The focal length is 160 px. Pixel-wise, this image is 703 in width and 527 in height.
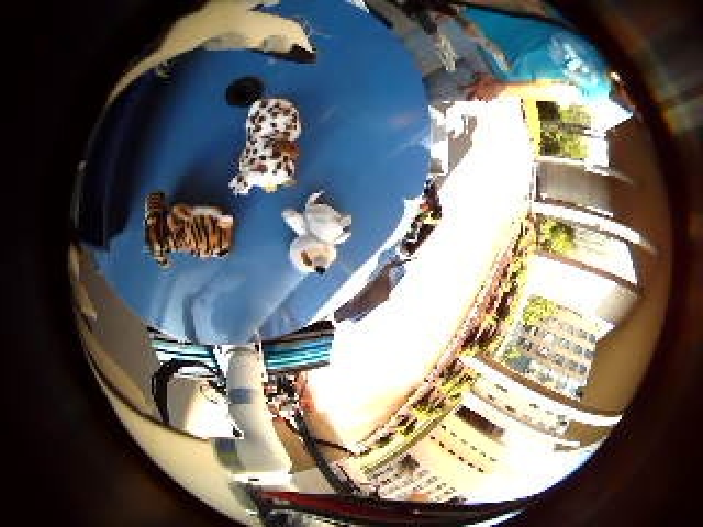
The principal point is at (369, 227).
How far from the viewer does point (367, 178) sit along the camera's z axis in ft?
1.261

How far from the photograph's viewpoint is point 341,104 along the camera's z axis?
0.296 m

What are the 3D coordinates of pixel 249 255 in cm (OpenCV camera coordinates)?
(-22.6, 2.1, 28.1)

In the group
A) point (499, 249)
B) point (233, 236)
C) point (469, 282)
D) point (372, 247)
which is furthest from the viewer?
point (499, 249)

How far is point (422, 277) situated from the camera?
2.282m

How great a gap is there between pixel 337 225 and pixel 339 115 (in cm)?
24.9

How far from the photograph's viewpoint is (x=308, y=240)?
0.281 metres

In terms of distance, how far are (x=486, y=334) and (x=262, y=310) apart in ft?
20.277

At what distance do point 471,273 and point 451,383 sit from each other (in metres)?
3.281

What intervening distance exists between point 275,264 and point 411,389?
4.781 meters

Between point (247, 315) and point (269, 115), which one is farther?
point (247, 315)

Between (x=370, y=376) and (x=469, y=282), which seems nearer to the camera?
(x=370, y=376)

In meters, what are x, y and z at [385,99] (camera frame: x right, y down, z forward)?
(0.052, -0.388, 0.349)

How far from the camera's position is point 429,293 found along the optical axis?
8.222 ft

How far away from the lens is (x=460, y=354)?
3.841m

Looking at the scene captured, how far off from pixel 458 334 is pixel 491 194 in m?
3.626

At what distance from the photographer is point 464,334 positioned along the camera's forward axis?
3.817m

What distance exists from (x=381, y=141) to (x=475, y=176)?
3164 millimetres

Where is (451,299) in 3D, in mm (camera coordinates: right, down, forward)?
(1717, 1097, 3017)

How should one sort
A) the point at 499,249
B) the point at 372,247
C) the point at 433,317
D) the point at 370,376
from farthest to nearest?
the point at 499,249 → the point at 433,317 → the point at 370,376 → the point at 372,247

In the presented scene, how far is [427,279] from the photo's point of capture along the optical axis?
234.7cm

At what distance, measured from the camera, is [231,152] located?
8.48 inches

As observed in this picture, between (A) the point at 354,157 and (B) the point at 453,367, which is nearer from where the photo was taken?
(A) the point at 354,157
